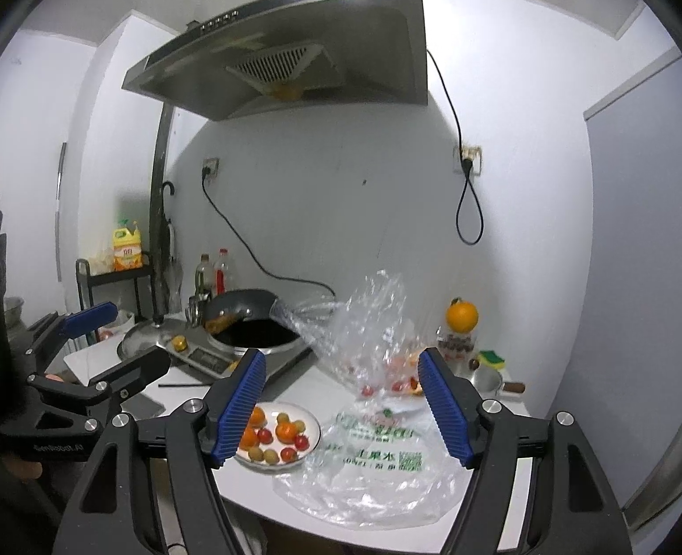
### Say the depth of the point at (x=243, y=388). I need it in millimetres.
92 mm.

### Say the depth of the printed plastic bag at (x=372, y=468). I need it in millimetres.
384 mm.

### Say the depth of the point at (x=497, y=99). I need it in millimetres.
665 mm.

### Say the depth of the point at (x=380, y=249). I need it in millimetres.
872 mm.

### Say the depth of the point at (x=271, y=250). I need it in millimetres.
989 mm.

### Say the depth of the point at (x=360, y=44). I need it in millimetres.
487 mm.

